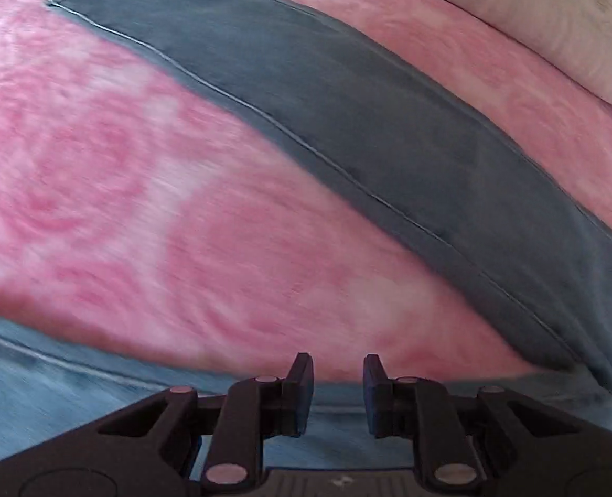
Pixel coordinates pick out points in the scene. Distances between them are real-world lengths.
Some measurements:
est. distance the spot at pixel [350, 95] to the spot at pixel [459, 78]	0.158 m.
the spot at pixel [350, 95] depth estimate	0.293 m.
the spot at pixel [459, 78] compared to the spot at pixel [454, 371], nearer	The spot at pixel [454, 371].
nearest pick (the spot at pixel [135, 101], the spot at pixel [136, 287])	The spot at pixel [136, 287].
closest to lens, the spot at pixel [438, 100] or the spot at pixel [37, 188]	The spot at pixel [37, 188].
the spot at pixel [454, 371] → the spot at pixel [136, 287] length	0.193 m.
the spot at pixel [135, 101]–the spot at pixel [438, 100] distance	0.254 m.
